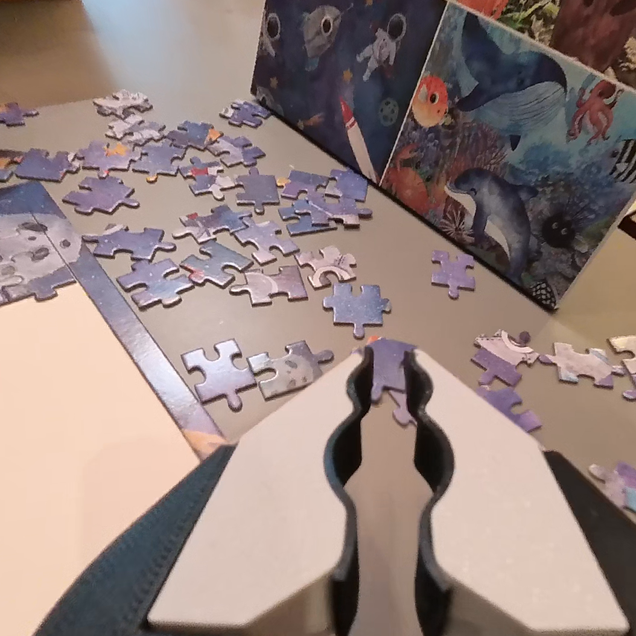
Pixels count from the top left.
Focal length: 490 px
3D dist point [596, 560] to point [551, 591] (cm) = 1.0
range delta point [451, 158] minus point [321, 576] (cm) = 24.9
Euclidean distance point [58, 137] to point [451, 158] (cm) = 26.3
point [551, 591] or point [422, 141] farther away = point [422, 141]
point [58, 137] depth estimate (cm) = 38.3
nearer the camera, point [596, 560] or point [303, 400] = point [596, 560]
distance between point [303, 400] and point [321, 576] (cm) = 4.7
